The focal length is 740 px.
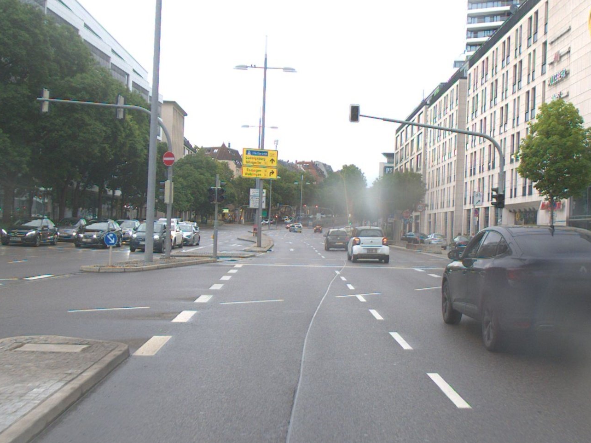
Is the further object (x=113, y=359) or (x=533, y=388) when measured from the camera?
(x=113, y=359)

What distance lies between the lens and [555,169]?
35057 mm

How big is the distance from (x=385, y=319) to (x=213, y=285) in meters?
6.87

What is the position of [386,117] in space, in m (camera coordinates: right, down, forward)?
(3.97, -4.28, 32.11)

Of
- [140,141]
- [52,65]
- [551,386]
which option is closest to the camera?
[551,386]

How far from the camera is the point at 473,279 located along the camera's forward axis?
34.1ft

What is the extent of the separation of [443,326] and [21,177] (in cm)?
5353

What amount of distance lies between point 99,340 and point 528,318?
221 inches

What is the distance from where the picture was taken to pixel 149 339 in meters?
10.1

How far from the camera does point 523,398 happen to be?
275 inches

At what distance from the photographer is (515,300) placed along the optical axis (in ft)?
27.6

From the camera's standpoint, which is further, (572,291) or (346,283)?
(346,283)

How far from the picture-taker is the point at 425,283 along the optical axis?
2020 cm

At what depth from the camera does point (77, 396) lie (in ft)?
21.1

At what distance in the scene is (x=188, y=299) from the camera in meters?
15.5

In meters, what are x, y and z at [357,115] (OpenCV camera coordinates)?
(2.69, -4.35, 31.89)

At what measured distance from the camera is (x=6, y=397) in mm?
6348

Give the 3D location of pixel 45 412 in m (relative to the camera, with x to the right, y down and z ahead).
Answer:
(-1.95, 1.42, 5.84)

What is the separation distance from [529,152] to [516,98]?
36.2 m

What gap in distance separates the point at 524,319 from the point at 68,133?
150 feet

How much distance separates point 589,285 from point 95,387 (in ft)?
17.5

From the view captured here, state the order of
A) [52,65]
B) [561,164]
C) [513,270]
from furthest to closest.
[52,65] > [561,164] > [513,270]
